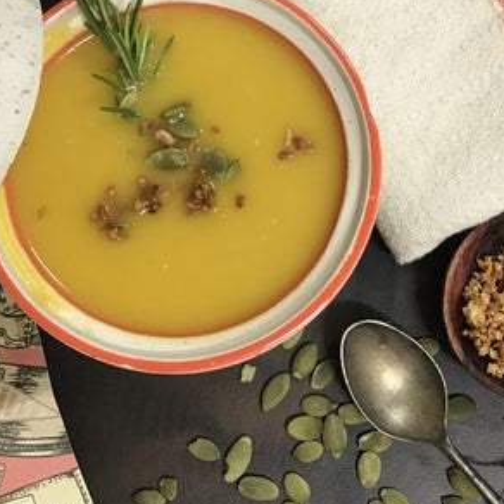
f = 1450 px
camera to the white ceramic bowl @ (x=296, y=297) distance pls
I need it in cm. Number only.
46
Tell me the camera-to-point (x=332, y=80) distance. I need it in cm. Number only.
47
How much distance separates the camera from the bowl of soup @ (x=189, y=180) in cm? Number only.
46
